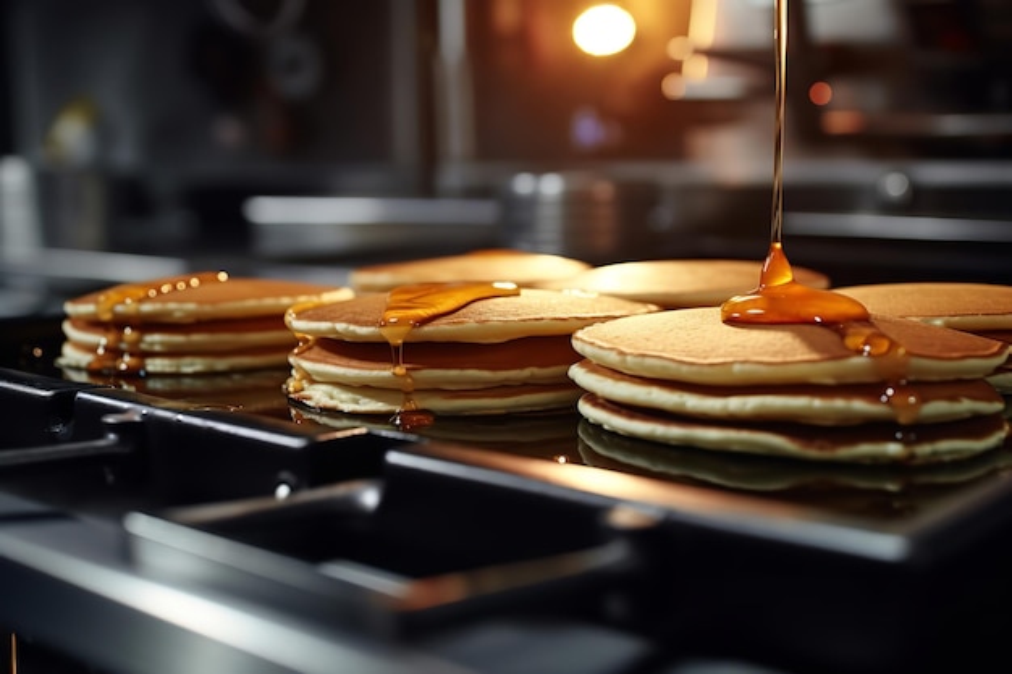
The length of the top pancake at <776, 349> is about 116 mm.
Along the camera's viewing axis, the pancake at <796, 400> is 534 mm out.
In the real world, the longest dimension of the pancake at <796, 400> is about 114 mm.
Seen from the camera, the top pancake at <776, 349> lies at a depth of 544 mm.
